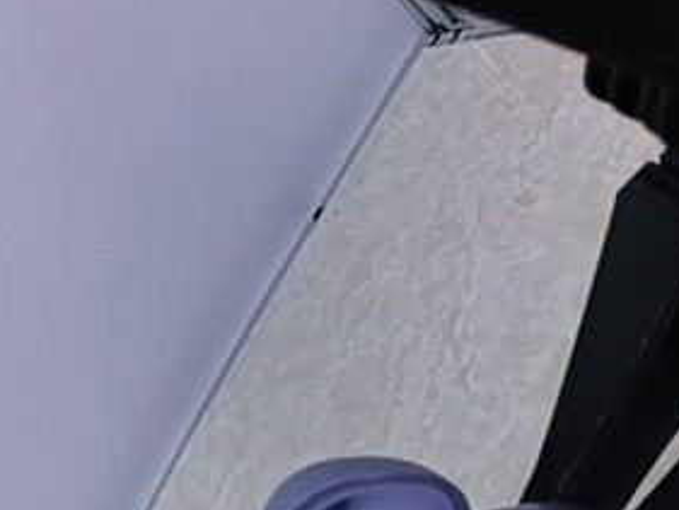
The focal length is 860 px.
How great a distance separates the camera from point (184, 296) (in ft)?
2.46

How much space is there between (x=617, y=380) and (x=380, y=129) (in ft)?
2.31

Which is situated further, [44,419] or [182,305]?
[182,305]

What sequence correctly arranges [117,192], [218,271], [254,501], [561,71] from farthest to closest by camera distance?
[218,271] > [117,192] > [561,71] > [254,501]

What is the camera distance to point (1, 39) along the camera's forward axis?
63.9 centimetres

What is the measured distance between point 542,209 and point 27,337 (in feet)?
1.37

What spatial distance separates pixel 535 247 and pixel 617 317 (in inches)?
18.05

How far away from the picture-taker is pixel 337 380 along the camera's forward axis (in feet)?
2.04

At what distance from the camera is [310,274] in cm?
73.3

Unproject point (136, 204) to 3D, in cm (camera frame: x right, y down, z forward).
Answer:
(-17.3, -4.5, 71.8)

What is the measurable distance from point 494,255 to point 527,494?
477 mm

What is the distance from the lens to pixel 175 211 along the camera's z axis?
74.0cm

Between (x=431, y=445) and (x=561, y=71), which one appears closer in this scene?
(x=431, y=445)

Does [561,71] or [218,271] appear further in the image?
[218,271]

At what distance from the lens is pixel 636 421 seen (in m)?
0.11

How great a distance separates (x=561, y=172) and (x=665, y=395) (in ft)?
1.63

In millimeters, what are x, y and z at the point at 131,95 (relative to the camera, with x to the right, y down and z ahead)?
(-177, -137, 708)

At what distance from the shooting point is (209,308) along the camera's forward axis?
2.507 feet

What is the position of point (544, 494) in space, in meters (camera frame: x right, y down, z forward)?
(0.028, 0.032, 0.110)

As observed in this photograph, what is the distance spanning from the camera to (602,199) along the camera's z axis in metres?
0.54

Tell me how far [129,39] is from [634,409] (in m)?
0.67

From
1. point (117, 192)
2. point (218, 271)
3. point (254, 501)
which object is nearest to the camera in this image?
point (254, 501)

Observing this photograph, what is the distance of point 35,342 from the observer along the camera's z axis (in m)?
0.67
